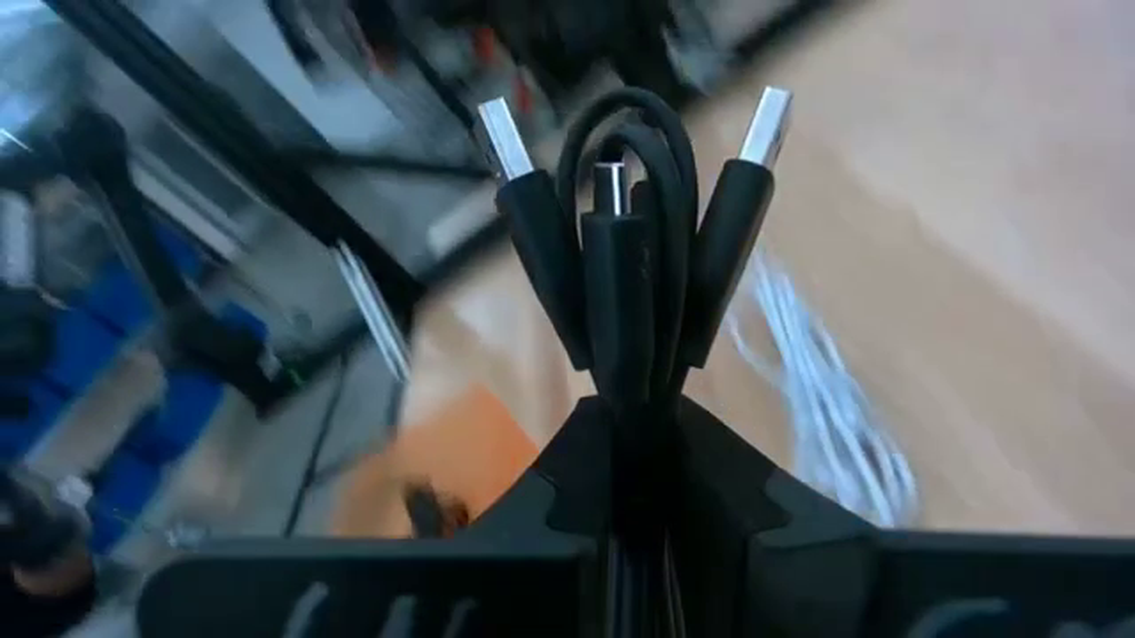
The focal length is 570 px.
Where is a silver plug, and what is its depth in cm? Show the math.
Position in the image: (774, 107)
Edges: (755, 162), (783, 89)
Size in the image = √((783 − 755)² + (162 − 89)²) = 78 px
Physical size ≈ 1.3 cm
Depth = focal length × physical size ÷ size in the image = 570 × 1.3 ÷ 78 = 9.5 cm
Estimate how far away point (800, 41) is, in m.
0.491
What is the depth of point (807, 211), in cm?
35.3
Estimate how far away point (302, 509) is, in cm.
221.1
